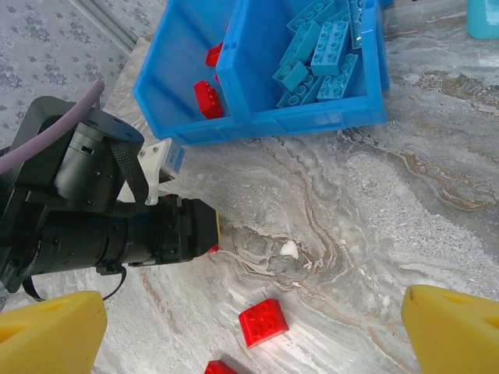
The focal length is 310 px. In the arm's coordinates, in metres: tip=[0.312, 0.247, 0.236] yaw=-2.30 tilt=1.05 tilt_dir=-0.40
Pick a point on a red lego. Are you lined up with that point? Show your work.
Red lego: at (263, 321)
Spot straight below the gripper: (379, 336)
Gap right in the picture ≈ -0.100 m
Gap up in the picture ≈ 0.018 m
Picture right, in the arm's axes = (cos(yaw), sin(yaw)) = (cos(-2.30), sin(-2.30)) = (-0.666, -0.746)
Picture up, in the arm's axes = (-sin(yaw), cos(yaw)) = (0.746, -0.666)
Move = gap right × picture right + gap up × picture up = -0.100 × (-0.666, -0.746) + 0.018 × (0.746, -0.666) = (0.080, 0.063) m
Goal = tip + move = (0.312, 0.247) + (0.080, 0.063) = (0.392, 0.310) m
Length of the move = √(0.080² + 0.063²) = 0.102 m
Lined up (within 0.02 m)? 0.102 ≥ 0.02, so no
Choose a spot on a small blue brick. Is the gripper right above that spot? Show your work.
Small blue brick: at (333, 42)
Spot straight below the gripper: (379, 336)
Gap right in the picture ≈ 0.025 m (measured in the arm's xy plane; from this camera angle, the point appears left of the landing spot)
Gap up in the picture ≈ 0.302 m
Picture right, in the arm's axes = (cos(yaw), sin(yaw)) = (cos(-2.30), sin(-2.30)) = (-0.666, -0.746)
Picture up, in the arm's axes = (-sin(yaw), cos(yaw)) = (0.746, -0.666)
Move = gap right × picture right + gap up × picture up = 0.025 × (-0.666, -0.746) + 0.302 × (0.746, -0.666) = (0.209, -0.220) m
Goal = tip + move = (0.312, 0.247) + (0.209, -0.220) = (0.521, 0.027) m
Length of the move = √(0.209² + (-0.220)²) = 0.303 m
Lined up (within 0.02 m)? 0.303 ≥ 0.02, so no
